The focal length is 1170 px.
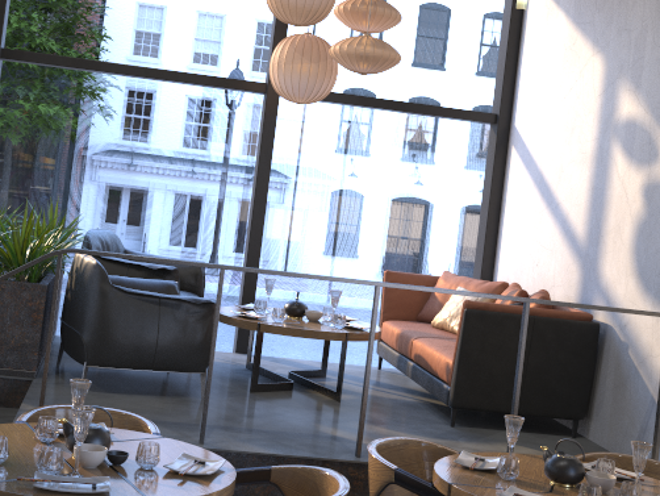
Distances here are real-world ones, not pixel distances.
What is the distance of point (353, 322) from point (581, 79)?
2.20 m

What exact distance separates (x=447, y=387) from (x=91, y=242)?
2607 mm

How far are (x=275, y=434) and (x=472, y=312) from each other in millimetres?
1422

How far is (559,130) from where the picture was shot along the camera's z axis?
798 cm

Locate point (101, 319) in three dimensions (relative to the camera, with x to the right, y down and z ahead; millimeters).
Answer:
(-1259, 389, 6457)

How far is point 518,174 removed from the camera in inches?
343

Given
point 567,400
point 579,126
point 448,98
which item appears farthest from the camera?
point 448,98

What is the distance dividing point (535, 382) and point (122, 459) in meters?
3.35

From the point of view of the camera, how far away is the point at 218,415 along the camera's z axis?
636cm

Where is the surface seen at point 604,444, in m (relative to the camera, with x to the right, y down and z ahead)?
(1.57, 1.11, 6.80)

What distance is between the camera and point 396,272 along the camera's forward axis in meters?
8.84

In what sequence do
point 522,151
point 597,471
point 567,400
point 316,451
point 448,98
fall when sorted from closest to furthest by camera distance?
point 597,471
point 316,451
point 567,400
point 522,151
point 448,98

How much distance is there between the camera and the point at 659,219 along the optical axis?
6.36m

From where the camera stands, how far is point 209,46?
25617mm

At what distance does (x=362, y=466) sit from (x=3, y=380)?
90.2 inches

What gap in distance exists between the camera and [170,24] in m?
25.4

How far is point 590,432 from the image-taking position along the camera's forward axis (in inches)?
275

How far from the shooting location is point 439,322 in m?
8.25

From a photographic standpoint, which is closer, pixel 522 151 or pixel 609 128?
pixel 609 128

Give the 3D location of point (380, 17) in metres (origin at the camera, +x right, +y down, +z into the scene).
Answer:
(0.34, -1.54, 7.70)

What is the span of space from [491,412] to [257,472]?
327cm

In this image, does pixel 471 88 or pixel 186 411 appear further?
pixel 471 88

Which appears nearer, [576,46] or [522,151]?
[576,46]
